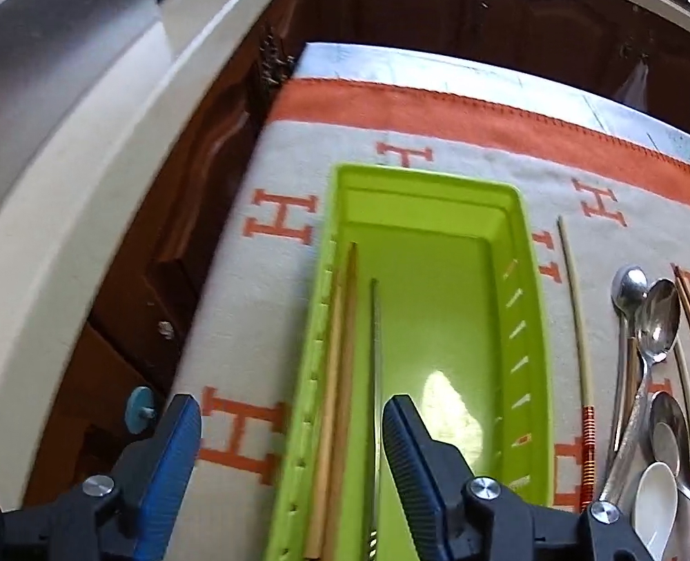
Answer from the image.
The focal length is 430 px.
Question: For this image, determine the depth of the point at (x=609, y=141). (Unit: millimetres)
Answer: About 369 mm from the camera.

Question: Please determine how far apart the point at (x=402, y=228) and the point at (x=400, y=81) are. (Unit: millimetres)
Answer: I get 205 mm.

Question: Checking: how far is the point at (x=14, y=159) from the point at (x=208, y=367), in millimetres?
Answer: Around 157 mm, point to point.

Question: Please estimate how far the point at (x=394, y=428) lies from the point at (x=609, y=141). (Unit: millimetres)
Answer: It comes to 419 mm.

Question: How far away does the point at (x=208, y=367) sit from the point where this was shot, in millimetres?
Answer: I'd say 222 mm.

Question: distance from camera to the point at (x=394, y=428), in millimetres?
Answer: 110 mm or so.

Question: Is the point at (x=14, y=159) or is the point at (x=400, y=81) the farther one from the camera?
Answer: Farther: the point at (x=400, y=81)

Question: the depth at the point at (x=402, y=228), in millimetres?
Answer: 280 mm, roughly.

